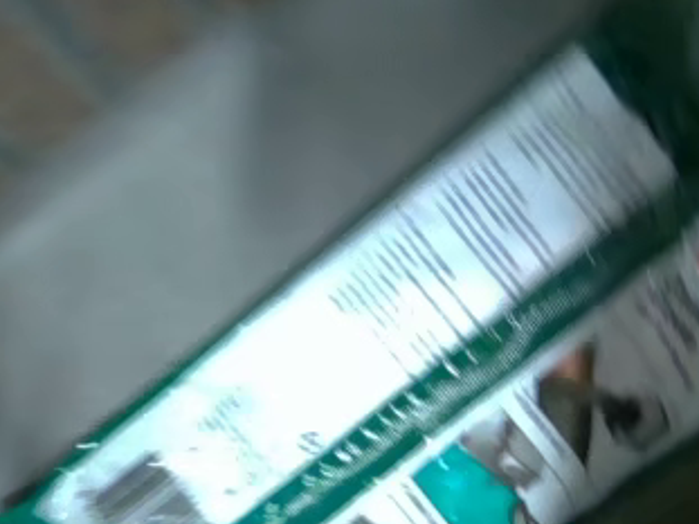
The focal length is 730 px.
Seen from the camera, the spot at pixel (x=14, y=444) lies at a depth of 0.242 m.
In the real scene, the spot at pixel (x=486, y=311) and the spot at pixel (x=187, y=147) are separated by 0.117 m, point to point.
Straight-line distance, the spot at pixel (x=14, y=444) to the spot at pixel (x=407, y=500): 0.141 m.
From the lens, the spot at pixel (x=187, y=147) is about 0.251 m away.
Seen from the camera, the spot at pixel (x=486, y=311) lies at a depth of 0.259 m.
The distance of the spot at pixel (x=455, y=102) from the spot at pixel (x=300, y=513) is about 0.151 m.
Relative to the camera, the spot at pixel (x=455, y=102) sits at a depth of 0.264 m.
